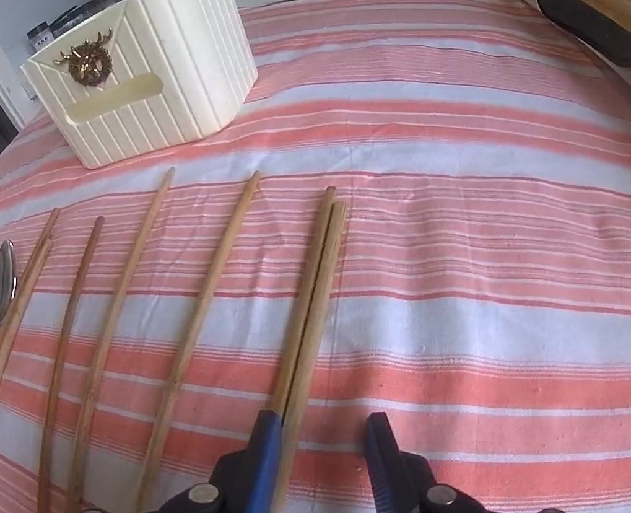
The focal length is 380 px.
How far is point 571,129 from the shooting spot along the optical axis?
8.28 inches

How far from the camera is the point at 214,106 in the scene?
0.260m

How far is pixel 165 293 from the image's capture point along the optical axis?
18.2cm

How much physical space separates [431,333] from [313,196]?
100 mm

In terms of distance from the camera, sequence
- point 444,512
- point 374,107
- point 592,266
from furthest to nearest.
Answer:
point 374,107
point 592,266
point 444,512

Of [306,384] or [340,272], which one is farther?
[340,272]

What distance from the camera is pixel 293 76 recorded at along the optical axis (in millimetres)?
306

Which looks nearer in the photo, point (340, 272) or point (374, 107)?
point (340, 272)

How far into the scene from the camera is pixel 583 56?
11.73 inches

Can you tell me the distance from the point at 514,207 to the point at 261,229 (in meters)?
0.130

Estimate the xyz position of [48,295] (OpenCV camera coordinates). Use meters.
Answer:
(-0.174, 0.018, 0.204)

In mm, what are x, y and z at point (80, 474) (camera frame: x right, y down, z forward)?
(-108, 92, 126)

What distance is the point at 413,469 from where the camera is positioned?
0.079m

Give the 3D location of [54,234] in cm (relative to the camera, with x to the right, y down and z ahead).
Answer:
(-20.2, -2.6, 24.6)

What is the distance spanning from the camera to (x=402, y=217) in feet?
0.597

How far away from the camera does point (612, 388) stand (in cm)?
10.8

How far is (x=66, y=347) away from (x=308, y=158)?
0.580 feet

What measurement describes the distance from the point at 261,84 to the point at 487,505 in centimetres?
33.4

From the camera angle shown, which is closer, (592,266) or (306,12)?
(592,266)

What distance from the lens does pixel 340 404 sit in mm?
130

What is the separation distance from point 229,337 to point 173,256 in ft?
0.216

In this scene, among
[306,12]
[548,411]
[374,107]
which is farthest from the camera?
[306,12]

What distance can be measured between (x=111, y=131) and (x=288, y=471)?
27.7cm
